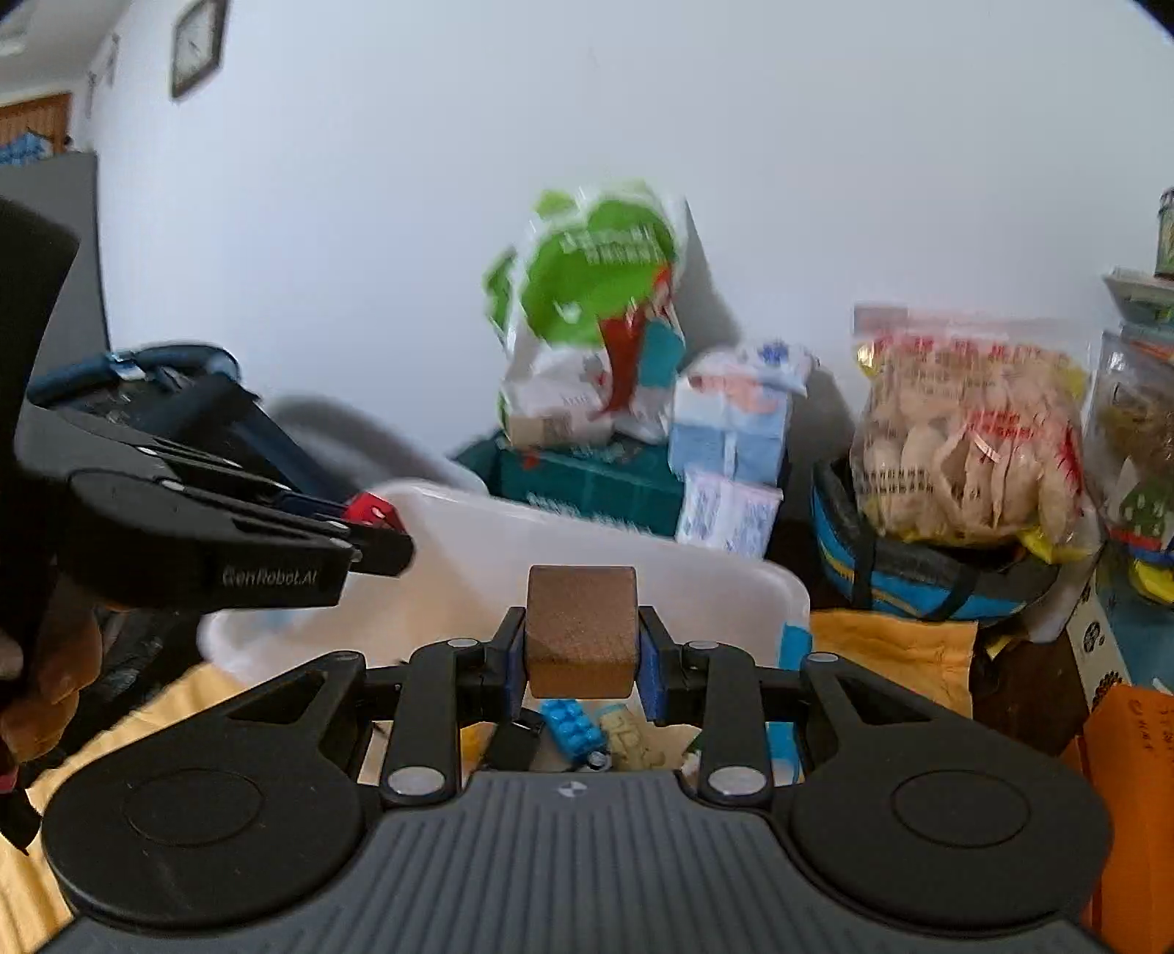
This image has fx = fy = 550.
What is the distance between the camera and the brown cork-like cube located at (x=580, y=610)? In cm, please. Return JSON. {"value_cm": 12.4}
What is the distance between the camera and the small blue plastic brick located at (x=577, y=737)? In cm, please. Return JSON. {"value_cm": 32.3}
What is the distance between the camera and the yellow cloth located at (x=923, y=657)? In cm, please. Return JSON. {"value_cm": 36.8}
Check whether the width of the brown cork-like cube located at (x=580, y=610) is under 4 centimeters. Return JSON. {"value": true}
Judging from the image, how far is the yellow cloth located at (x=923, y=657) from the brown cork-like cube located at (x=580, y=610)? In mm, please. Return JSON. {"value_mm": 384}
